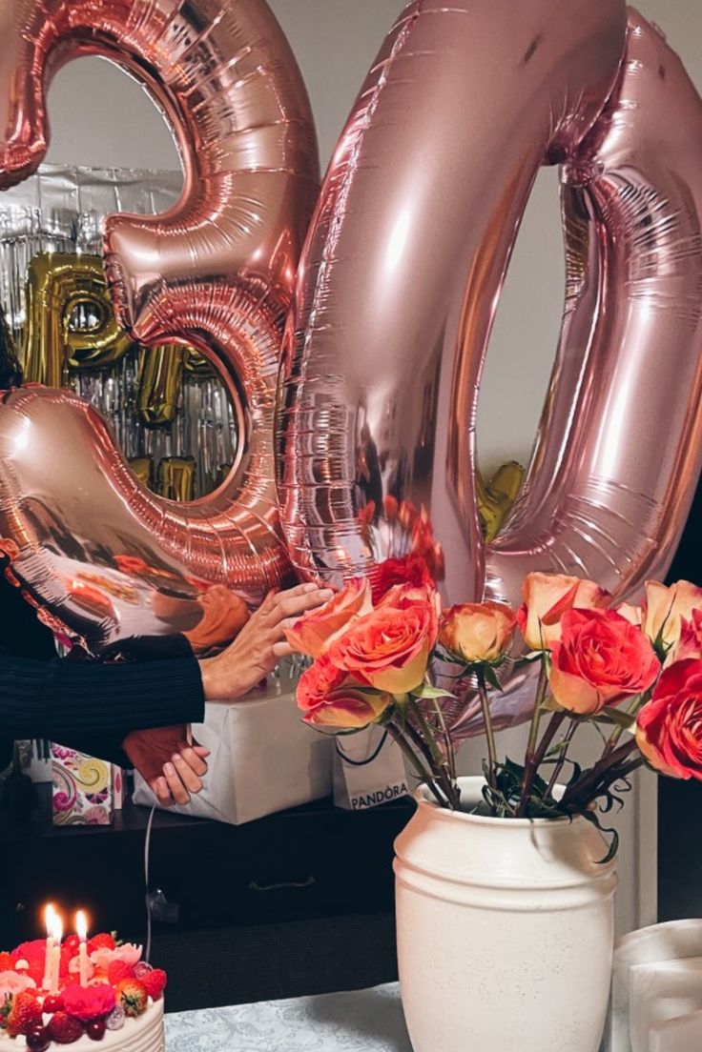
- I want the one farther from the camera, the vase rim or the white gift box at pixel x=255, y=759.
- The white gift box is further.
- Pick the farther one: the lit candle at pixel x=49, y=944 or the floral patterned box at pixel x=83, y=788.
- The floral patterned box, I'd say.
- What's the straight distance from pixel x=263, y=247 over to the green stem at pixel x=532, y=741? I need it in m. A rough figure will do.
- Approximately 0.5 meters.
- I want to know how far the green stem at pixel x=532, y=741 is from the camera. I need it in m. A rough figure will do.
- Maybe 1.4 meters.
- Check whether the distance from the camera to pixel x=263, y=247 exceeds 0.8 meters.
- Yes.
- Taking depth into account, what's the distance between the floral patterned box at pixel x=83, y=788 and the vase rim at pixel x=488, y=819? I need it in m. A rough figure will do.
- Approximately 1.4 meters.
